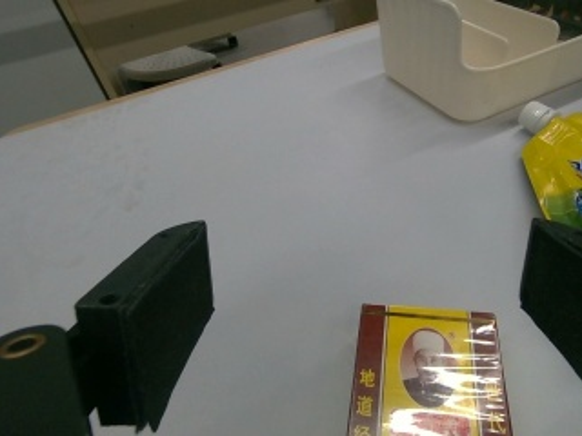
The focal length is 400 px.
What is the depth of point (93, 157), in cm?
33.9
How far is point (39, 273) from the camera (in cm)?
24.8
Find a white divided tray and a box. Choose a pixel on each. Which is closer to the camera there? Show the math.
White divided tray: pixel (473, 51), depth ≈ 30.7 cm
Box: pixel (428, 380), depth ≈ 15.4 cm
Depths: 15.4 < 30.7
Closer to the camera: box
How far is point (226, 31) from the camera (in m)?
1.377
